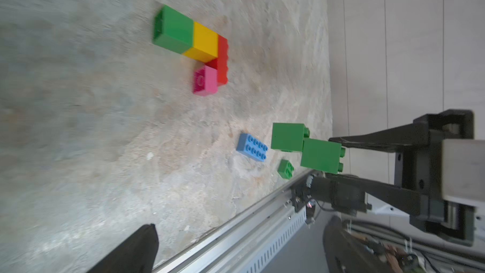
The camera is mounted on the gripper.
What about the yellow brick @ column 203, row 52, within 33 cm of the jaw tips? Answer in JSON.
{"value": true}
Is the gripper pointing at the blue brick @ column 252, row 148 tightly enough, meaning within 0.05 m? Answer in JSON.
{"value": false}
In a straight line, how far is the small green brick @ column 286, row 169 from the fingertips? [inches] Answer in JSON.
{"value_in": 12.9}
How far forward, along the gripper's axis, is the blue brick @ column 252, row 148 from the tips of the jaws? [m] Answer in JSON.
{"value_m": 0.207}
